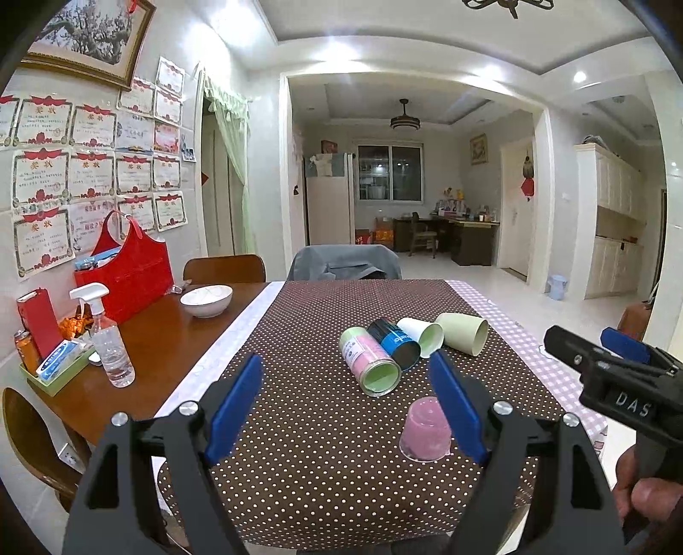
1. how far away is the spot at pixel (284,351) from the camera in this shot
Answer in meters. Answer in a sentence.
The distance between the lens and the spot at pixel (284,351) is 0.53 meters.
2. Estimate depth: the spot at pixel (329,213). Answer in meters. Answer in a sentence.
From the viewpoint of this photo, the spot at pixel (329,213) is 3.93 meters away.
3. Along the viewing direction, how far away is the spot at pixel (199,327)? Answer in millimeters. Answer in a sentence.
Measured from the camera, the spot at pixel (199,327) is 622 millimeters away.
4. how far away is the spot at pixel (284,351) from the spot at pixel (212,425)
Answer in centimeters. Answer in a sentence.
As the crow flies, the spot at pixel (212,425) to the spot at pixel (284,351) is 48 centimeters.
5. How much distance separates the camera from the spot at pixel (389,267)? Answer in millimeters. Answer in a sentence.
The distance between the lens and the spot at pixel (389,267) is 1181 millimeters.
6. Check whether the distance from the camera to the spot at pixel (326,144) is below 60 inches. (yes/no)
no
